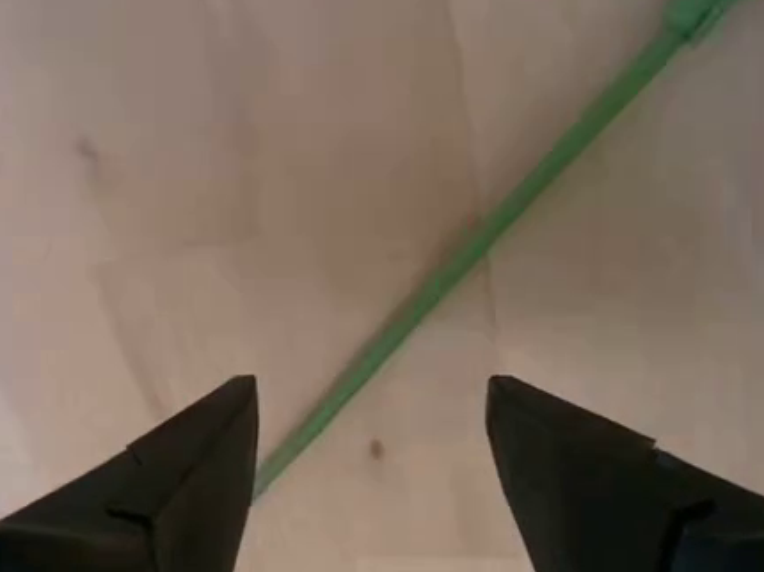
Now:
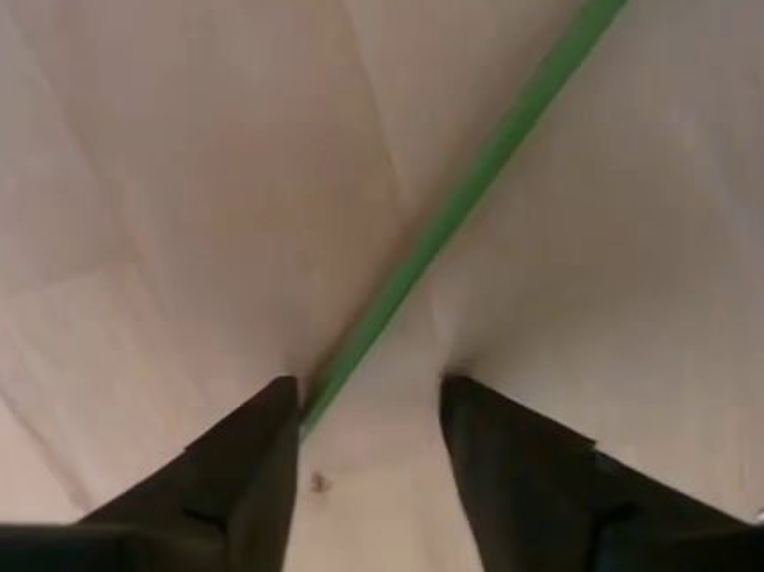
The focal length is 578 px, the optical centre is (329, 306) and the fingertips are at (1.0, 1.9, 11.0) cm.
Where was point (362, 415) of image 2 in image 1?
[413, 388]
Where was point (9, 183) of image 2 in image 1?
[167, 169]
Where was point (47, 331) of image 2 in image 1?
[170, 291]
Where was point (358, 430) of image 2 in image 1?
[408, 403]
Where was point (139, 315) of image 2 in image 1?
[246, 284]
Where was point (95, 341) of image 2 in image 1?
[206, 303]
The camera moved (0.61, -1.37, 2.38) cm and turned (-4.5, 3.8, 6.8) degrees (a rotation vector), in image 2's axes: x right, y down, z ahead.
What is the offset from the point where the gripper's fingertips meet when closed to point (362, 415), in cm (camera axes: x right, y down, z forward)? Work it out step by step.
Same point in image 1: (413, 388)
Lens distortion: small
Corrected for the turn = (413, 388) rotated by (4.5, -3.8, -6.8) degrees = (380, 334)
Shift in y = 334 - 415 = -81 px
Pixels from centre = 334 - 306 = 28 px
Depth = (focal length * move down - pixels from centre * move ahead) / shift = (578 * (-1.37) - 28 * 2.38) / (-81) = (-791.86 - 66.64) / (-81) = -858.5 / (-81) = 10.6 cm
Right of the camera = (x - centre x) * depth / focal length = (362 - 329) * 10.6 / 578 = 0.6 cm
Down from the camera = (y - centre y) * depth / focal length = (415 - 306) * 10.6 / 578 = 2.0 cm
From the fingertips = (right, down, depth) - fingertips = (0.6, 2.0, 10.6) - (1.0, 1.9, 11.0) = (-0.4, 0.1, -0.4) cm
Would the fingertips close on that exact spot? yes
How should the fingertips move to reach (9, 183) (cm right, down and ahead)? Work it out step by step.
Same point in image 1: (167, 169)
Lens distortion: small
Corrected for the turn = (167, 169) rotated by (4.5, -3.8, -6.8) degrees = (102, 140)
Shift in x = 102 - 9 = 93 px
Pixels from centre = 102 - 329 = -227 px
Depth = (focal length * move right - pixels from centre * move ahead) / shift = (578 * 0.61 - (-227) * 2.38) / 93 = (352.58 - (-540.26)) / 93 = 892.84 / 93 = 9.6 cm
Right of the camera = (x - centre x) * depth / focal length = (9 - 329) * 9.6 / 578 = -5.3 cm
Down from the camera = (y - centre y) * depth / focal length = (183 - 306) * 9.6 / 578 = -2.0 cm
From the fingertips = (right, down, depth) - fingertips = (-5.3, -2.0, 9.6) - (1.0, 1.9, 11.0) = (-6.3, -3.9, -1.4) cm
Would the fingertips close on that exact spot? no
